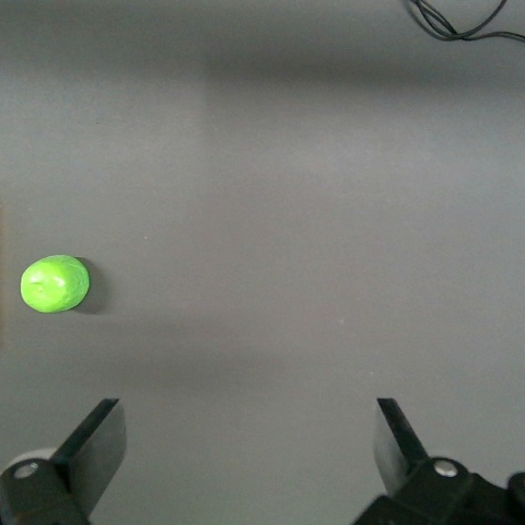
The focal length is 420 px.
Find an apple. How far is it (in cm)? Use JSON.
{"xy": [54, 286], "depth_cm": 52.0}
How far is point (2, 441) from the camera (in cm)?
62.3
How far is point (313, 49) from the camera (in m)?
0.540
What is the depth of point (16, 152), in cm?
56.8
